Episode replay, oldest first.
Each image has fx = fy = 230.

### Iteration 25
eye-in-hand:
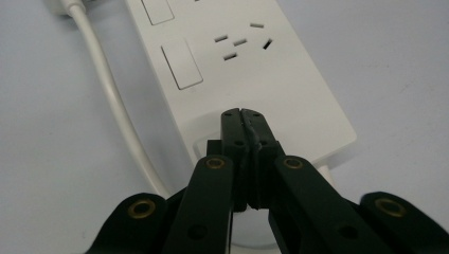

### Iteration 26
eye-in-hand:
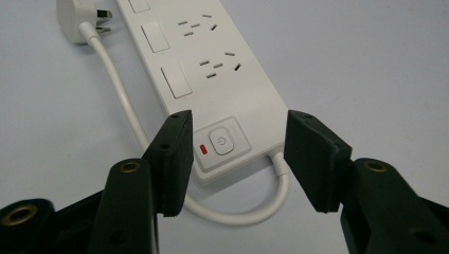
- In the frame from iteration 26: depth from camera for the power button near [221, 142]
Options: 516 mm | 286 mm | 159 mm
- 159 mm
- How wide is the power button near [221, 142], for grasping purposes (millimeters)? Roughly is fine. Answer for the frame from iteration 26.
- 14 mm
